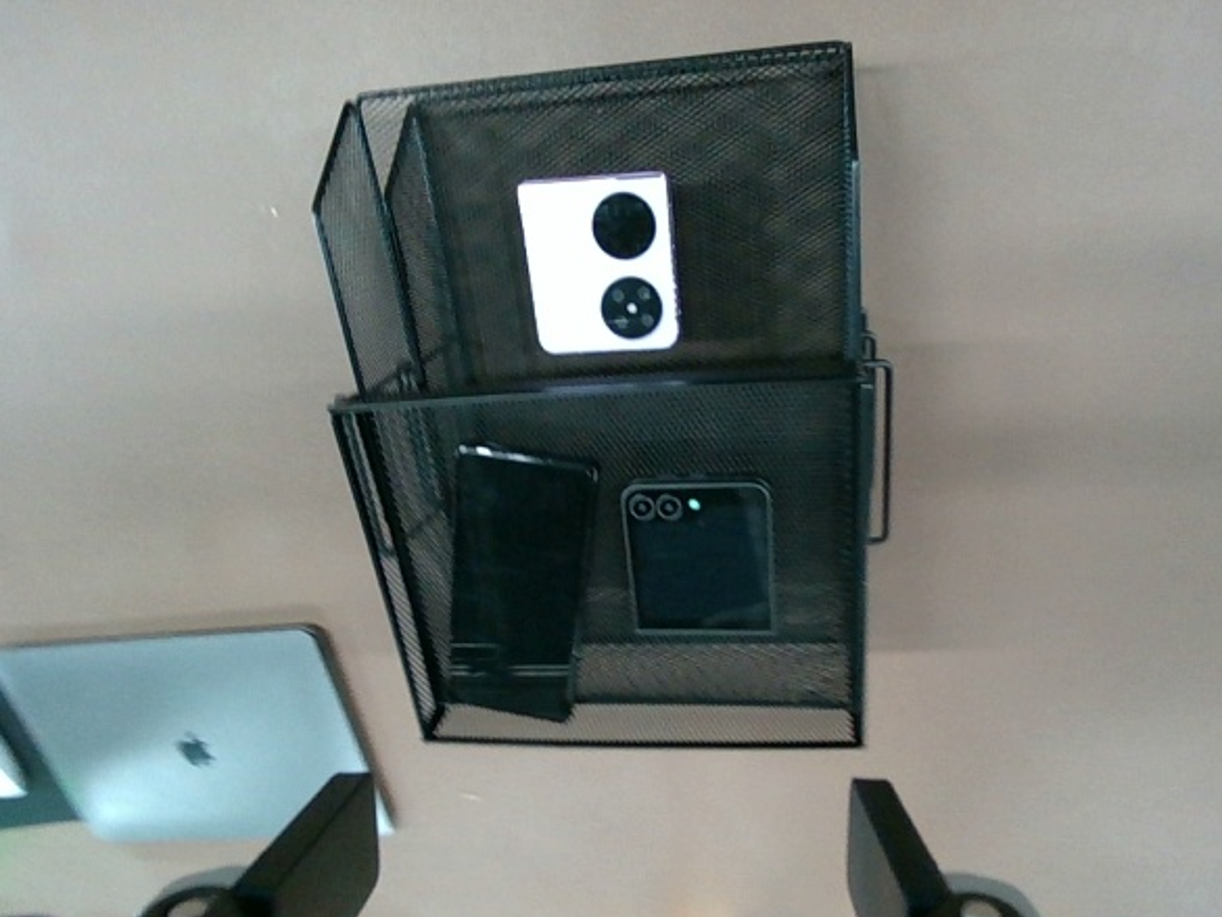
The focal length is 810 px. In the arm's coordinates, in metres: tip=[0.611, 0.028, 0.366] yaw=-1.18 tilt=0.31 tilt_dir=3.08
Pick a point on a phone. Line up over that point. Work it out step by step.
Phone: at (523, 506)
Where the gripper would land: (732, 371)
Error right in the image ≈ -0.097 m
Error up in the image ≈ -0.041 m
Image right, in the arm's axes = (cos(yaw), sin(yaw)) = (cos(-1.18), sin(-1.18)) = (0.381, -0.925)
Image up, in the arm's axes = (-sin(yaw), cos(yaw)) = (0.925, 0.381)
Move = error right · image right + error up · image up = -0.097 · (0.381, -0.925) + (-0.041) · (0.925, 0.381) = (-0.075, 0.074) m
Target = tip + move = (0.611, 0.028) + (-0.075, 0.074) = (0.536, 0.102) m
Length of the move = √((-0.075)² + 0.074²) = 0.105 m
Lined up already (within 0.02 m)? 0.105 ≥ 0.02, so no
